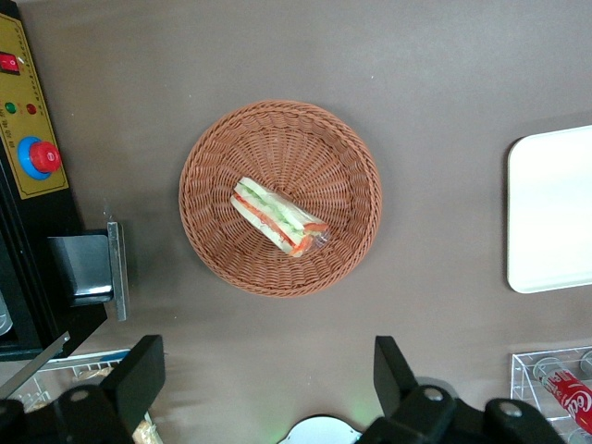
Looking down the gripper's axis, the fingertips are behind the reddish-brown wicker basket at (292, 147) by 39.3 centimeters.
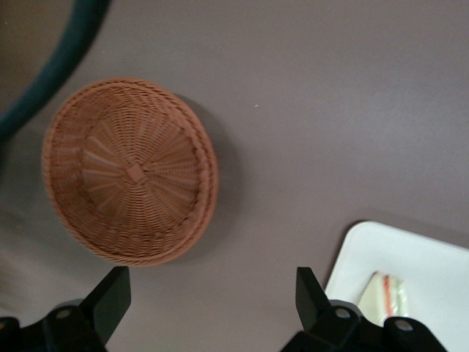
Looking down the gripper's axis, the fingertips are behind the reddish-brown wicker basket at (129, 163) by 31.8 centimeters.
